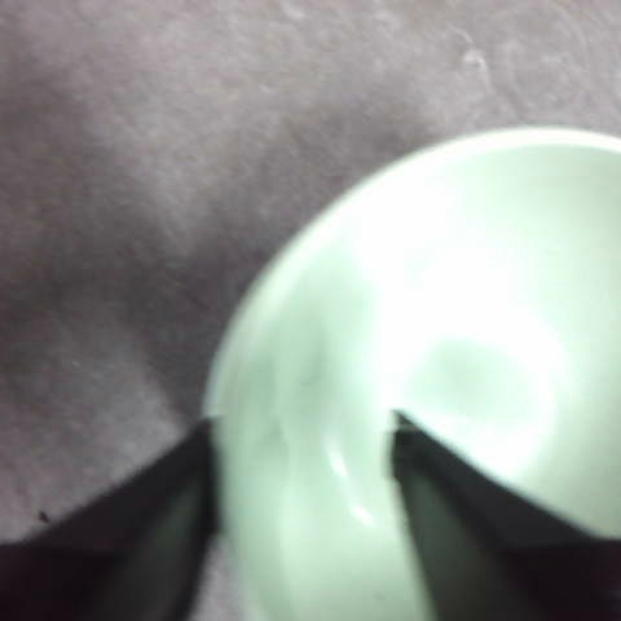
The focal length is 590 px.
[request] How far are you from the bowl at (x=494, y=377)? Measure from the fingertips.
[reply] approx 9.8 cm
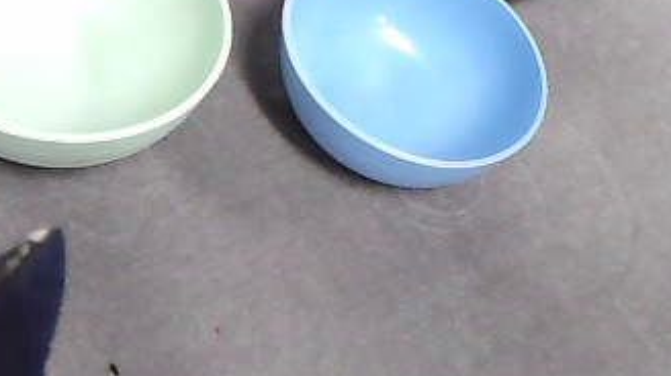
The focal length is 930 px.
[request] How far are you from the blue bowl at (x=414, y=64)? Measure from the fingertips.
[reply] approx 37.6 cm
